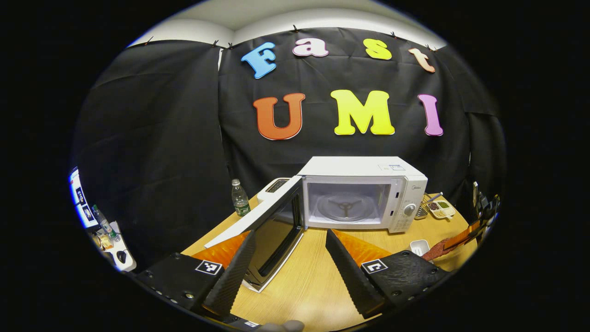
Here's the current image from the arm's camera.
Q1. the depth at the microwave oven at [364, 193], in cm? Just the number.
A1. 60

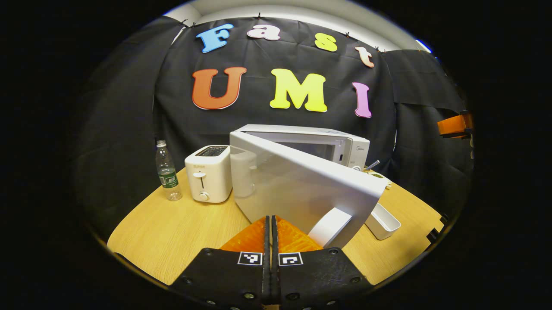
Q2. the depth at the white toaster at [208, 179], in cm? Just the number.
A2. 35

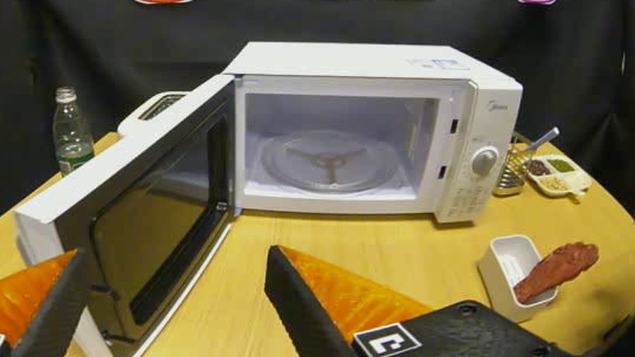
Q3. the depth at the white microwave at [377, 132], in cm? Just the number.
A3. 72

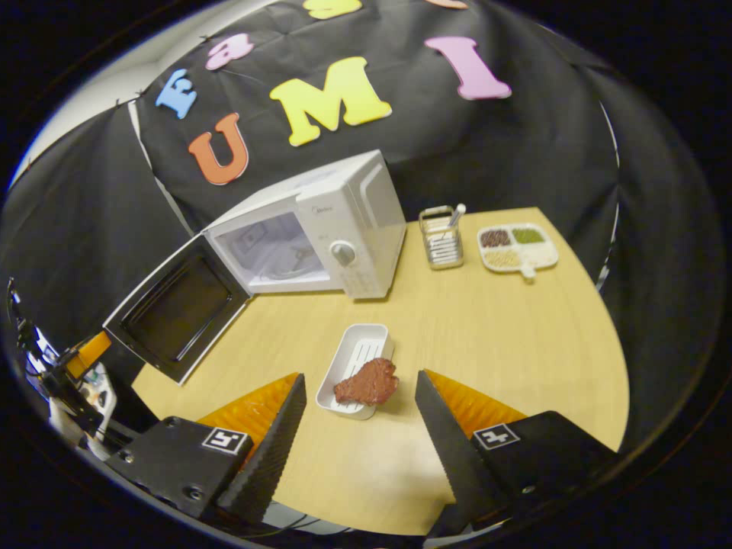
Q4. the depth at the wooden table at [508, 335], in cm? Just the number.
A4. 30

